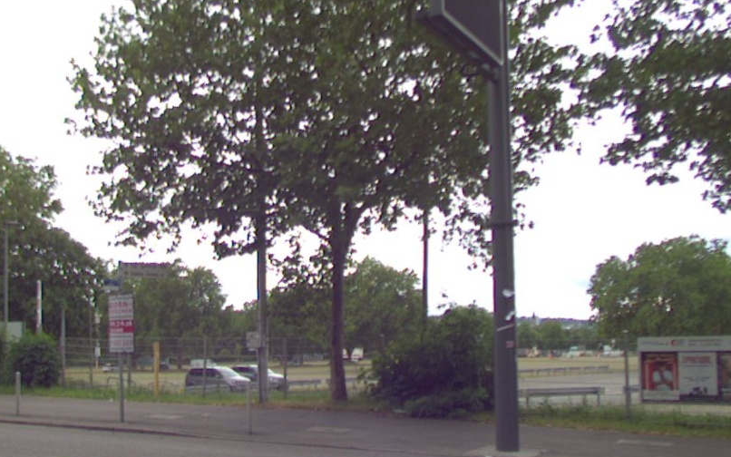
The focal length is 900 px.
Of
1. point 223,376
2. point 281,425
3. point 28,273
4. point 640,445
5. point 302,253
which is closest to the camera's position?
point 640,445

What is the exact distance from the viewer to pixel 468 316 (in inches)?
726

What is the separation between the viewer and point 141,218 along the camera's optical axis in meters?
18.3

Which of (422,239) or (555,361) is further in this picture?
(422,239)

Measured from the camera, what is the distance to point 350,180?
15048 mm

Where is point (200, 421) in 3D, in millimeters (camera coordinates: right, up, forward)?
(-3160, -3592, 16973)

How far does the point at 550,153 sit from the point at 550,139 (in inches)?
17.4

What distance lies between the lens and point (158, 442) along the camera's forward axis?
46.0 feet

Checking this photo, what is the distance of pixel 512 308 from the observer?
44.0 feet

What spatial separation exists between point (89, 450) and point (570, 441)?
7.46 meters

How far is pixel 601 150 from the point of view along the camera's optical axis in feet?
48.9

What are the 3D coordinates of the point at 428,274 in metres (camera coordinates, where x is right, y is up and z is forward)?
(1.40, -1.05, 21.40)

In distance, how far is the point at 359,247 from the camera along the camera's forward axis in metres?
20.9

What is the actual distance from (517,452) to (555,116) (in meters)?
8.23

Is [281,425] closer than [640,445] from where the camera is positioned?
No

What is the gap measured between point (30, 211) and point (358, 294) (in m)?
36.0

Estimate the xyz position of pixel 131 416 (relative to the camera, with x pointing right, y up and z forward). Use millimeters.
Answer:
(-4788, -3734, 17866)

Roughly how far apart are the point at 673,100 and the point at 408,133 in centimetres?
569

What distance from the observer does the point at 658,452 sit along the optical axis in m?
13.2

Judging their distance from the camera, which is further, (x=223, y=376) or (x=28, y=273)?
(x=28, y=273)

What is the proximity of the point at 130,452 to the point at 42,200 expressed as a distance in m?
42.4

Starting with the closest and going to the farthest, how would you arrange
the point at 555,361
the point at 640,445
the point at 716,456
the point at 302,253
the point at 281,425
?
the point at 716,456 < the point at 640,445 < the point at 281,425 < the point at 555,361 < the point at 302,253

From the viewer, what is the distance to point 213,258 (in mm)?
19177
